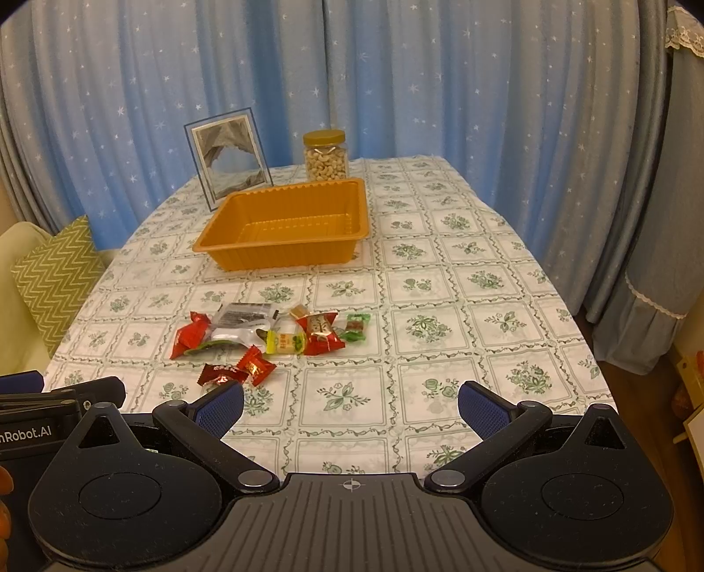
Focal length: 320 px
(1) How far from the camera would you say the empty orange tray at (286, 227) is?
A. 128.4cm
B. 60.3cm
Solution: B
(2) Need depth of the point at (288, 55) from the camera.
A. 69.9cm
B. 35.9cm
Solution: A
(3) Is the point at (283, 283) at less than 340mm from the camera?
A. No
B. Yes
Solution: A
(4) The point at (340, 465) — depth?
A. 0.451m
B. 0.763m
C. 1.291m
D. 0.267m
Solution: D
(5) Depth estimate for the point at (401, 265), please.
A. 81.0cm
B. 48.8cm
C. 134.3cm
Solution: B
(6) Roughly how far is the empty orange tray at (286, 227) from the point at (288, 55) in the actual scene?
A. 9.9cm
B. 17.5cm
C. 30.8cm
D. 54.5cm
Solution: D
